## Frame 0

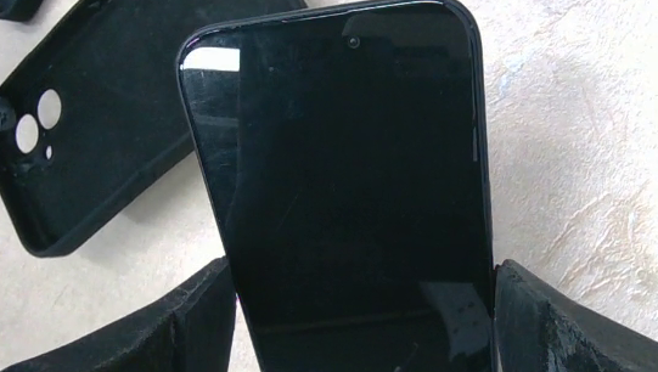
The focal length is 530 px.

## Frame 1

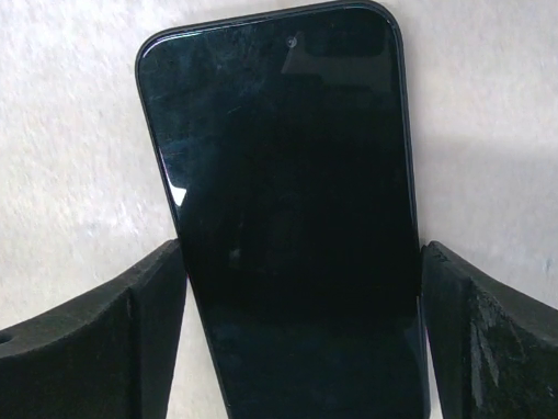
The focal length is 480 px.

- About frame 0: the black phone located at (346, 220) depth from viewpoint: 0.136 m
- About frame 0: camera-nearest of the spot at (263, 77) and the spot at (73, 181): The spot at (263, 77)
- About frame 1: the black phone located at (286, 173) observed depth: 0.135 m
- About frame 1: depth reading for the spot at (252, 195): 0.139 m
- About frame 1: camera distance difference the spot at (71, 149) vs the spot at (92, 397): 0.062 m
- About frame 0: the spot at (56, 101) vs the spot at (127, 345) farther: The spot at (56, 101)
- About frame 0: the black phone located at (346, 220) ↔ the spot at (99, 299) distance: 0.181 m
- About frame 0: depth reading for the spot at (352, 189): 0.133 m
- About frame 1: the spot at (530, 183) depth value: 0.139 m
